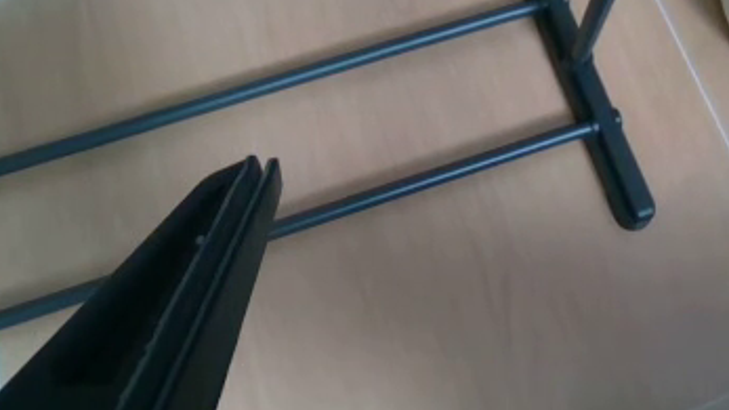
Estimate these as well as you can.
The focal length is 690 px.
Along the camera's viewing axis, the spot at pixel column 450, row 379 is 27.4 inches out.
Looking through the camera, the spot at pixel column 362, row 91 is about 30.8 inches away.
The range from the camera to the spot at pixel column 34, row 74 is 32.5 inches.
